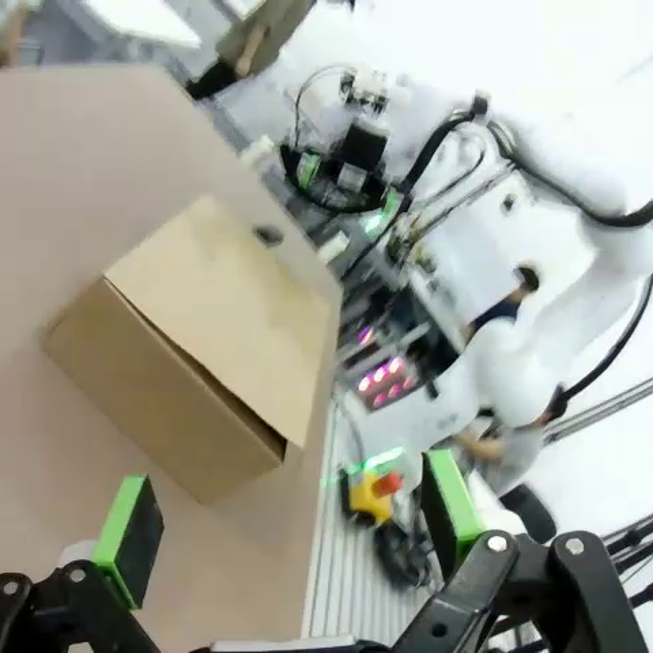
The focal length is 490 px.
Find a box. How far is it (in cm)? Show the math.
Location: (199, 340)
Edge pixels: (130, 252), (308, 430)
Size in pixels = √((308 - 130)² + (430 - 252)²) = 252 px
Real size ≈ 18.7 cm
Depth = focal length · real size / size in pixels = 490 · 18.7 / 252 = 36.4 cm
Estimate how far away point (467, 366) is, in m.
0.893
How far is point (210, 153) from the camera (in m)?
0.817
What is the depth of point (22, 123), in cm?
42.7
